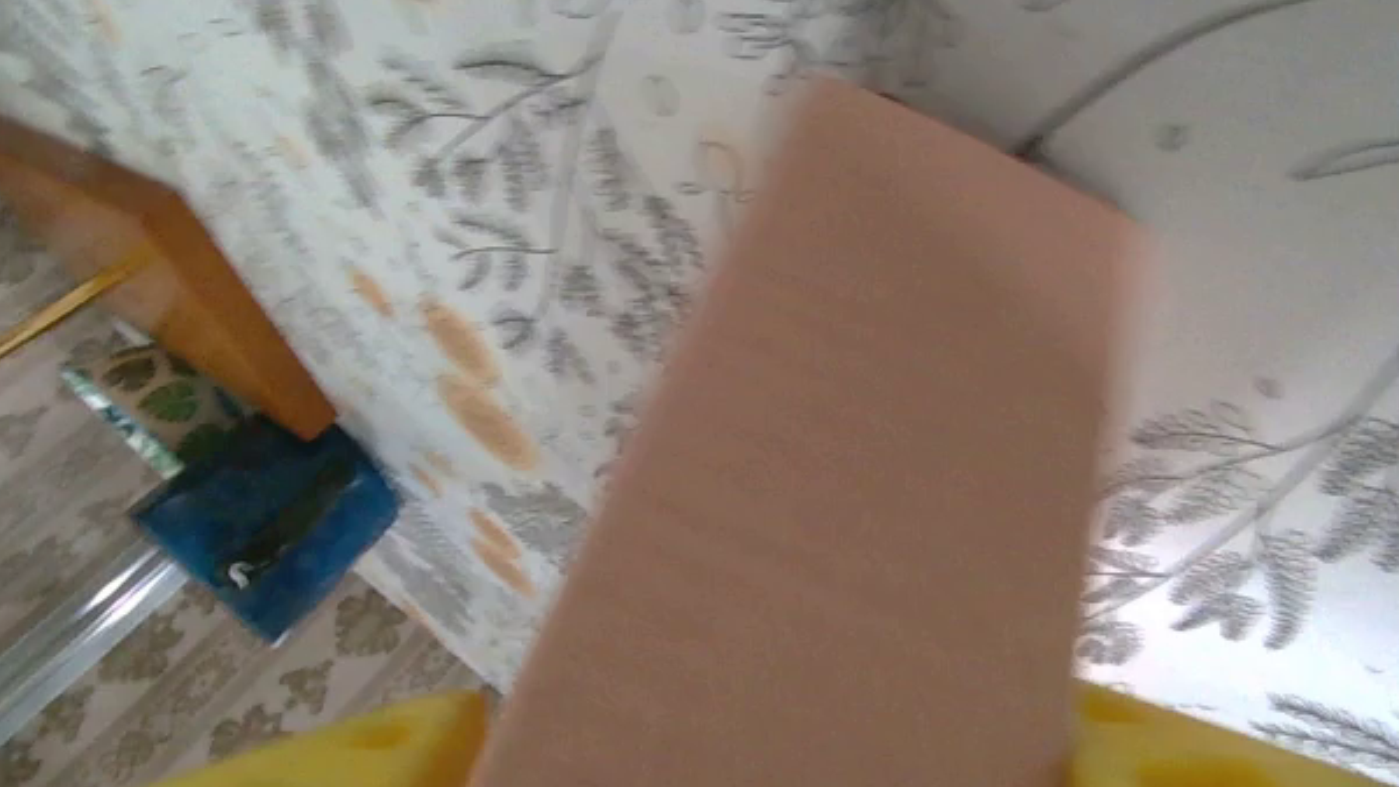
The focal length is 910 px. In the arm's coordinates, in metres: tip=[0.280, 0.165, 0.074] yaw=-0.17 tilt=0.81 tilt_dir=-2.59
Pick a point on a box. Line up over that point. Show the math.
Box: at (850, 585)
Going straight down, the gripper lands at: (1014, 327)
Error right in the picture ≈ 0.006 m, ignoring height (the point only appears left of the landing spot because of the viewpoint)
Error up in the picture ≈ 0.025 m, ignoring height (the point only appears below the landing spot because of the viewpoint)
Picture right, in the arm's axes = (cos(yaw), sin(yaw)) = (cos(-0.17), sin(-0.17)) = (0.986, -0.169)
Picture up, in the arm's axes = (-sin(yaw), cos(yaw)) = (0.169, 0.986)
Move = error right · picture right + error up · picture up = 0.006 · (0.986, -0.169) + 0.025 · (0.169, 0.986) = (0.010, 0.024) m
Target = tip + move = (0.280, 0.165) + (0.010, 0.024) = (0.290, 0.189) m
Distance to move = √(0.010² + 0.024²) = 0.026 m
Lined up already (within 0.02 m)? 0.026 ≥ 0.02, so no
